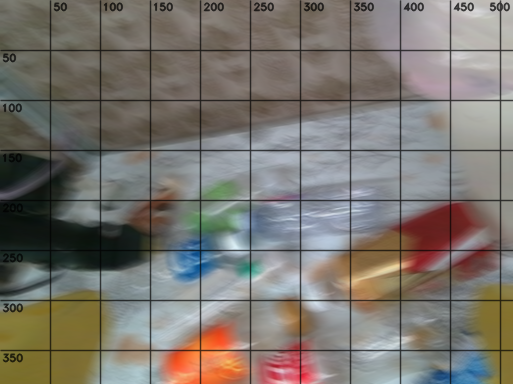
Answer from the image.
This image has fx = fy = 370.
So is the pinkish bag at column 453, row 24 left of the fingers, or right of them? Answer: right
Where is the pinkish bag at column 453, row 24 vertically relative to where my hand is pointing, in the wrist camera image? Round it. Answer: up 2 inches
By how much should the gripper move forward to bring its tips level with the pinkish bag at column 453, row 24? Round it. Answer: 5 inches
